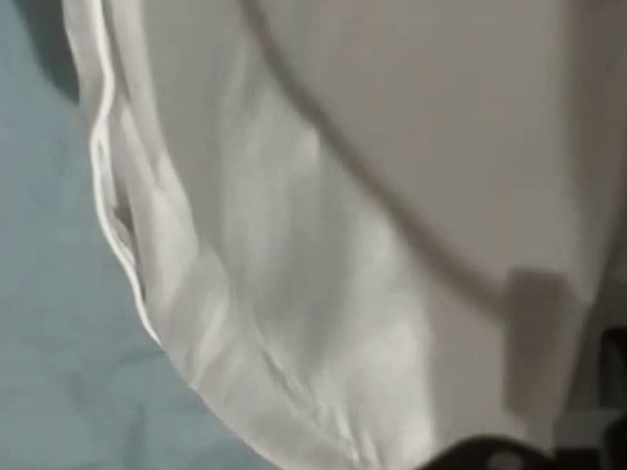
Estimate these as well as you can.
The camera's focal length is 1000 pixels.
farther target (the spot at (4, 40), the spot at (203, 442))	the spot at (203, 442)
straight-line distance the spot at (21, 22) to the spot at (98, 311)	19.6 cm
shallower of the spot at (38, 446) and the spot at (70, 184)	the spot at (70, 184)
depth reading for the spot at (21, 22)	52.9 cm
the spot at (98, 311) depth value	65.5 cm
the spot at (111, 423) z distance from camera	72.2 cm
